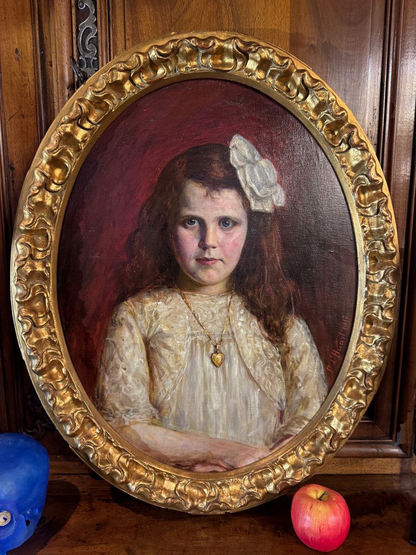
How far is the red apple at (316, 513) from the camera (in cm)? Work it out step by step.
Edges: (320, 485), (320, 551)
True size: about 12.8 cm
Size in pixels = 551 - 485 = 66 px
Focal length: about 400 px
Depth = focal length * true size / size in pixels = 400 * 12.8 / 66 = 77.6 cm
